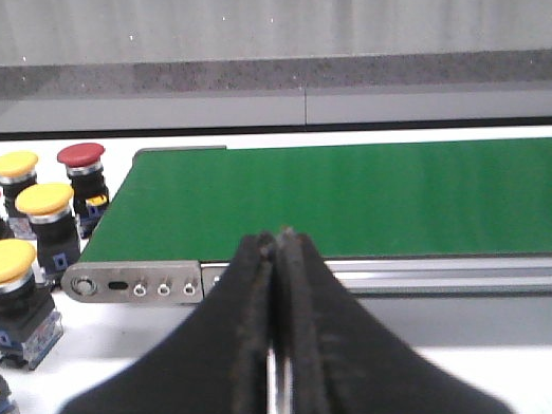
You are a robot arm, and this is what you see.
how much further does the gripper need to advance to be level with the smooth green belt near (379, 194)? Looks like 23.7 cm.
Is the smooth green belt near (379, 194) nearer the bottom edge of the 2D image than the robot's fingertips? No.
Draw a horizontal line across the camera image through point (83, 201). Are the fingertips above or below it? In the camera image, the fingertips are below point (83, 201).
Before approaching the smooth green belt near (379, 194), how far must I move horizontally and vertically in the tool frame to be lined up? In the gripper's own frame, pointing the fingers straight at the smooth green belt near (379, 194) calls for a shift of 7.8 cm right and 8.6 cm down.
